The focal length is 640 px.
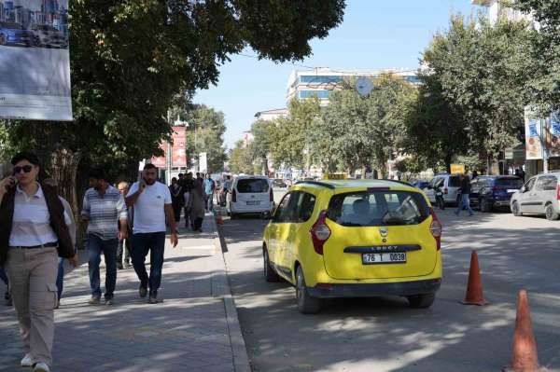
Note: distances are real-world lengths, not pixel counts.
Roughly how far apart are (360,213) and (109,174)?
12217 millimetres

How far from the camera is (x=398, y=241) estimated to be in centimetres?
757

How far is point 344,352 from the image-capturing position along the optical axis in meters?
6.14

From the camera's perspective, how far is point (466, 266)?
1171cm

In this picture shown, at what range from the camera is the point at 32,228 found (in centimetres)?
496

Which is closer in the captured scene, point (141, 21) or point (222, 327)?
point (222, 327)

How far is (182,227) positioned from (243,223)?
3373 mm

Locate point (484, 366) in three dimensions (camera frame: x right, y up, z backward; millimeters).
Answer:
(1785, -1578, -5586)

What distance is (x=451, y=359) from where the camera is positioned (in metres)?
5.84

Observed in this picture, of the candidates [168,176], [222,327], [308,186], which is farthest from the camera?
[168,176]

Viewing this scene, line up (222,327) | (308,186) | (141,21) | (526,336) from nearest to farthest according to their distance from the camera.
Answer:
(526,336) < (222,327) < (308,186) < (141,21)

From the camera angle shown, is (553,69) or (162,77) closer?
(162,77)

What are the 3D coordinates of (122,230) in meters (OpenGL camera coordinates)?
(-2.16, -0.61, -8.79)

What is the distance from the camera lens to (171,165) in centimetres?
3578

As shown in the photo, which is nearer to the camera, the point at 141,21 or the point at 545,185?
the point at 141,21

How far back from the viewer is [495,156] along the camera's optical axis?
37469mm

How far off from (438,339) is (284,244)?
113 inches

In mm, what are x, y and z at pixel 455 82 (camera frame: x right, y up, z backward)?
(9718, 5723, -35406)

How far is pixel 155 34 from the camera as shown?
46.0 feet

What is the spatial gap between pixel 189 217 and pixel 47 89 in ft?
49.1

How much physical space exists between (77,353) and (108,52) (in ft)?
32.4

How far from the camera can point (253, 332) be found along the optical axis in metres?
7.12

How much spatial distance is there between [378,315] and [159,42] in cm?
864
